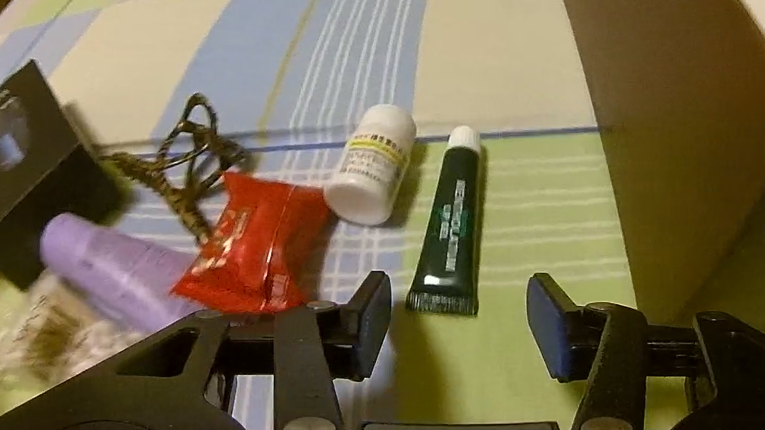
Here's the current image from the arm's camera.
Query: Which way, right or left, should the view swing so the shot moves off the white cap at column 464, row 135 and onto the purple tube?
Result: Left.
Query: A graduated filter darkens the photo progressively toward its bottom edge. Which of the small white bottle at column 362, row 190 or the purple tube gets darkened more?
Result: The purple tube.
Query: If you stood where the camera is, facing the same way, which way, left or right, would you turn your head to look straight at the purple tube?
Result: Left.
